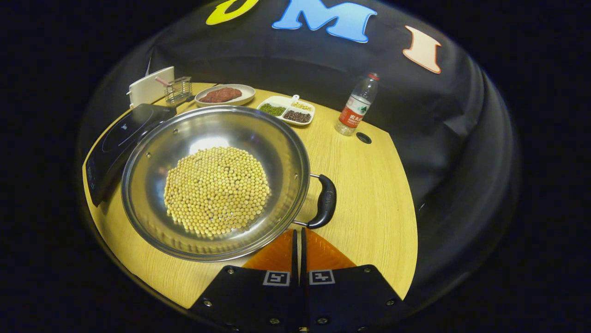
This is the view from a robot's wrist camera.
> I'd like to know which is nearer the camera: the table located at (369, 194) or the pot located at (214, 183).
The pot.
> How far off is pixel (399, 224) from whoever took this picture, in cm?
23.0 cm.
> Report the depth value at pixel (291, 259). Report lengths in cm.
8.8 cm.
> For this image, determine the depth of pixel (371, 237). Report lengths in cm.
20.2 cm.
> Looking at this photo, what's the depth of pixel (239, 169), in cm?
21.0 cm.
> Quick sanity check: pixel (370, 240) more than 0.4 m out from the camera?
No.
